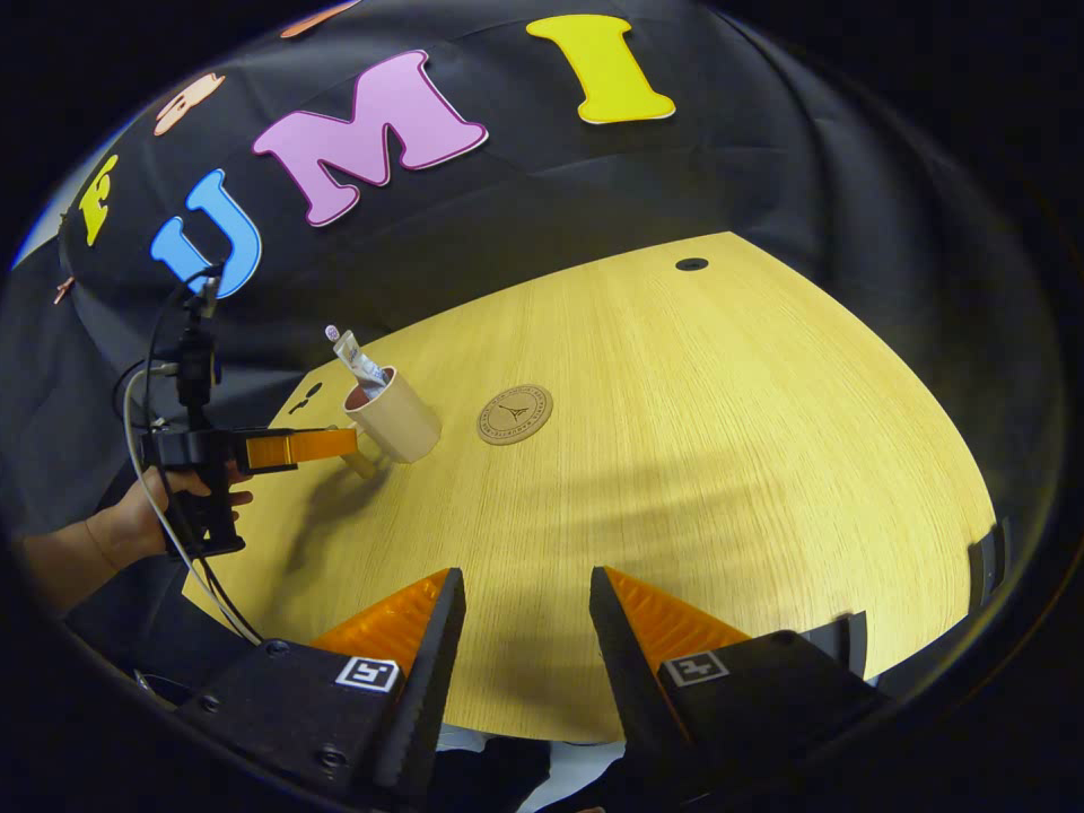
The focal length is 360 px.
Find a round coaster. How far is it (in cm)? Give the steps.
Position in the image: (514, 413)
Opposite edges: (479, 432), (550, 396)
Size in pixels = sqrt((550 - 479)^2 + (432 - 396)^2) = 80 px
True size ≈ 9.0 cm
Depth = focal length * true size / size in pixels = 360 * 9.0 / 80 = 40.5 cm
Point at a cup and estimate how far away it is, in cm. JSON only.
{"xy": [394, 416], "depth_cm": 38.1}
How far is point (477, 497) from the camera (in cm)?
32.5
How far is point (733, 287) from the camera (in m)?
0.395
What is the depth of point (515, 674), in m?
0.182
